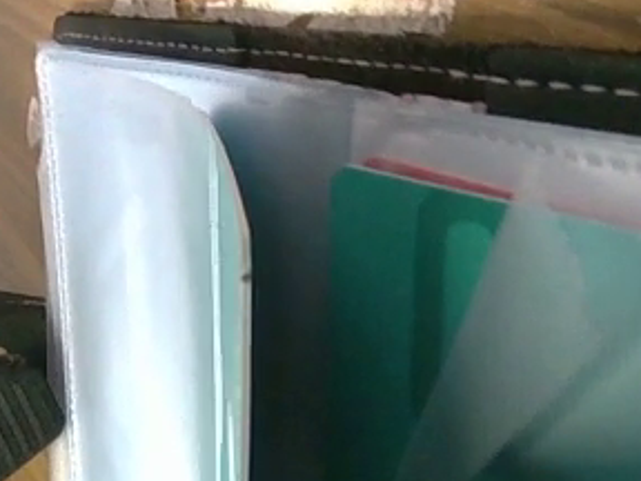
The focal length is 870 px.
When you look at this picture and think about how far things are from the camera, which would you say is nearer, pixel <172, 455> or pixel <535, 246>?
pixel <535, 246>

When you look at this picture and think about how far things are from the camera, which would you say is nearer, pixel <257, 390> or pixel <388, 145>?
pixel <388, 145>

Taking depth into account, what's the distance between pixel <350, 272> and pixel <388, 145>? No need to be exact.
about 15 mm

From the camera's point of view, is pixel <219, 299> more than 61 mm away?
yes

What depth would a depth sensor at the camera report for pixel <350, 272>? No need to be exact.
about 99 mm

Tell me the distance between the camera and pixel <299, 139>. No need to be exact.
about 103 mm

